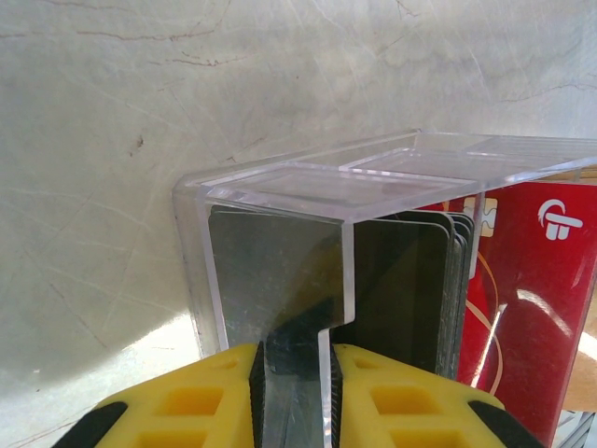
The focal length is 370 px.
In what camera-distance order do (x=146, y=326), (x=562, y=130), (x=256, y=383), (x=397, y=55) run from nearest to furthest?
1. (x=256, y=383)
2. (x=146, y=326)
3. (x=397, y=55)
4. (x=562, y=130)

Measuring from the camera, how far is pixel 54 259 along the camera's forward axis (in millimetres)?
81

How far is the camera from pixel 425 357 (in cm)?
8.1

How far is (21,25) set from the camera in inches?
2.66

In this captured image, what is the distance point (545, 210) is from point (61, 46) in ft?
0.374

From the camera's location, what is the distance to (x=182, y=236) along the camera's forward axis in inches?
3.80

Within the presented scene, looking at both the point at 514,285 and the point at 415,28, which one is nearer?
the point at 514,285

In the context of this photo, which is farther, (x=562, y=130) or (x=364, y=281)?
(x=562, y=130)

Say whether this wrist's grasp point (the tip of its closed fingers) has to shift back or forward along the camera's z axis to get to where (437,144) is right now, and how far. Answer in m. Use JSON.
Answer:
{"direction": "forward", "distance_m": 0.048}

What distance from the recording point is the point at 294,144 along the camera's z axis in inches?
4.29

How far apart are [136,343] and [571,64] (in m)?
0.246

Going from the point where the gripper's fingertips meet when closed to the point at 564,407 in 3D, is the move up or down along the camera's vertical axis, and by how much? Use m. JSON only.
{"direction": "down", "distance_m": 0.022}

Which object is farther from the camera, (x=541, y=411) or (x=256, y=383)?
(x=541, y=411)

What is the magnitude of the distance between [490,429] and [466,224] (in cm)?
3.9

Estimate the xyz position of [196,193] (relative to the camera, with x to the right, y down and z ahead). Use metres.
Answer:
(-0.025, -0.008, 0.094)

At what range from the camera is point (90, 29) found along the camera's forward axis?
73 millimetres

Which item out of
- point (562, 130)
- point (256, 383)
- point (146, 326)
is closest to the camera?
point (256, 383)

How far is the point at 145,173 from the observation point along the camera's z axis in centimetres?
8.7

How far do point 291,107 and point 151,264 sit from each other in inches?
2.27

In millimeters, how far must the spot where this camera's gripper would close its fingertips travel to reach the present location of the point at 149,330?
41

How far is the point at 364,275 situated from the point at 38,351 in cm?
7.7

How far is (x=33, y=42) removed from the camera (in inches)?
2.72

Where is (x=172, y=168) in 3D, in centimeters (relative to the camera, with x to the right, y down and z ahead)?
(-3.0, -1.4, 9.0)

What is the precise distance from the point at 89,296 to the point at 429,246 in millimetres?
79

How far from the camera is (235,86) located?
3.69 inches

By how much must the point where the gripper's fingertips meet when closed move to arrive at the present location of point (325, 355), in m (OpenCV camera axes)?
(0.006, -0.006, -0.011)

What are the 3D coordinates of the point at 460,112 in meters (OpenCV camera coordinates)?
(0.069, -0.047, 0.151)
